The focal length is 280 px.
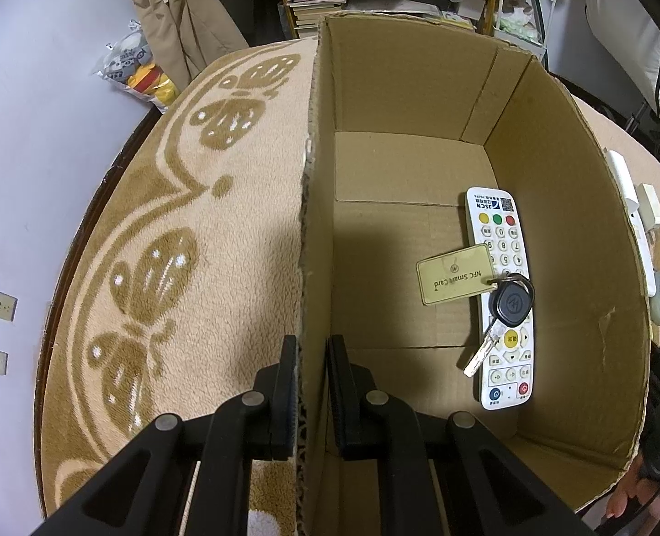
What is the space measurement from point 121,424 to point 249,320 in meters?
0.161

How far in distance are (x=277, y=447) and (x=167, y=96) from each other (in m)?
1.100

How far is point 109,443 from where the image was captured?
0.160 meters

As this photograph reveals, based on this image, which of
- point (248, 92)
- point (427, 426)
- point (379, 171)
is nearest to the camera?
point (427, 426)

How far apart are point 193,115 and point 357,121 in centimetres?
22.5

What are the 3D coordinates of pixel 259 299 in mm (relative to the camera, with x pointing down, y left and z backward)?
(21, 48, -187)

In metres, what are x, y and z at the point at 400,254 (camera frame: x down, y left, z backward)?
(-0.009, -0.046, -0.180)

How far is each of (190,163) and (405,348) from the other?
26.1cm

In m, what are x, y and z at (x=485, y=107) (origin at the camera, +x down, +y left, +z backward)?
(-0.120, -0.118, -0.162)

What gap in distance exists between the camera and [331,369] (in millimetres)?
93

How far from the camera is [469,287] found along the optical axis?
15.6 centimetres

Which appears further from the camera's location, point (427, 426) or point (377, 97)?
point (377, 97)

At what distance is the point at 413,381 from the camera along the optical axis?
0.155 meters

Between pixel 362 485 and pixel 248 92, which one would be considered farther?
pixel 248 92

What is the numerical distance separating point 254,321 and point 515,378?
17.6cm

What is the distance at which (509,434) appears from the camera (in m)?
0.135

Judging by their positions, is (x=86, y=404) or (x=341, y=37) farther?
(x=86, y=404)

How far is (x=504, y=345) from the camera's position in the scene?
5.68 inches

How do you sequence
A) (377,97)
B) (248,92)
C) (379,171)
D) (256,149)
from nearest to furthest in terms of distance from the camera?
(377,97), (379,171), (256,149), (248,92)

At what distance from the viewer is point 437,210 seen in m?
0.188

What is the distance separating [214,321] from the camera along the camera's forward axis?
7.31 inches

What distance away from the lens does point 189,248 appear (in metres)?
0.212

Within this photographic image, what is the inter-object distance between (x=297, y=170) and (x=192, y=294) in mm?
131
